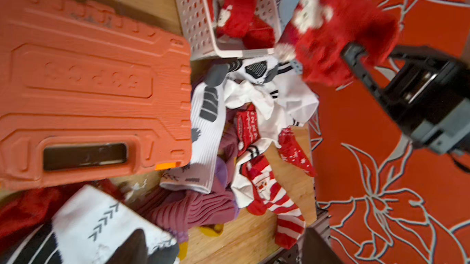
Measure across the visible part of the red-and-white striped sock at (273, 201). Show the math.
Real size ≈ 8.1 cm
Edge pixels: (255, 214), (286, 193)
Apparent size = √((286 − 255)² + (214 − 193)²) = 37 px
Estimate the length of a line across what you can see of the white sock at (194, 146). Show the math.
Real size ≈ 16.3 cm
Edge pixels: (184, 188), (210, 86)
Apparent size = √((210 − 184)² + (188 − 86)²) = 105 px
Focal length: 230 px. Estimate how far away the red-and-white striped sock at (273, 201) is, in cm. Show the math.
Distance = focal length × real size ÷ apparent size = 230 × 8.1 ÷ 37 = 50.4 cm
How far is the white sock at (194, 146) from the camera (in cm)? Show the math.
Distance = focal length × real size ÷ apparent size = 230 × 16.3 ÷ 105 = 35.7 cm
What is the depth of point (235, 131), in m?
0.448
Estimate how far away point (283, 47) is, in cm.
23.4
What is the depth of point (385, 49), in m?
0.198
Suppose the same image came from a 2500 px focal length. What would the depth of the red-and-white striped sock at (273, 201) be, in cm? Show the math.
Distance = focal length × real size ÷ apparent size = 2500 × 8.1 ÷ 37 = 547.3 cm
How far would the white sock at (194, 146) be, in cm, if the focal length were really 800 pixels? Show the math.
Distance = focal length × real size ÷ apparent size = 800 × 16.3 ÷ 105 = 124.2 cm
